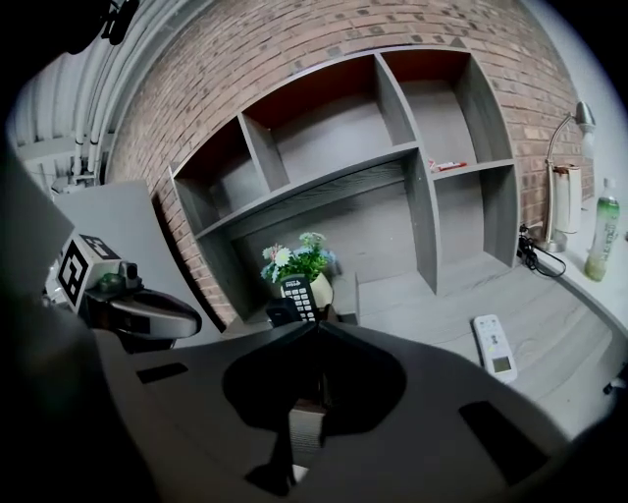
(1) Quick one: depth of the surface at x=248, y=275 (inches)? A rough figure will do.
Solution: It's 23 in away.
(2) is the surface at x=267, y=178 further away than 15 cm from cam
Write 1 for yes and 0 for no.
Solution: 1
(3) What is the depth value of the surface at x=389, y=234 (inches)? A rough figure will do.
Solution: 16 in or so.
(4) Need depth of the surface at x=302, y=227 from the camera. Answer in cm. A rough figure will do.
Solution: Roughly 45 cm.
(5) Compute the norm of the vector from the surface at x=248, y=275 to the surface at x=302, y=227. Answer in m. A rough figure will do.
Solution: About 0.32 m.
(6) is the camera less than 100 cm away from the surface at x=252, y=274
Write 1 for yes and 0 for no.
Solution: 1
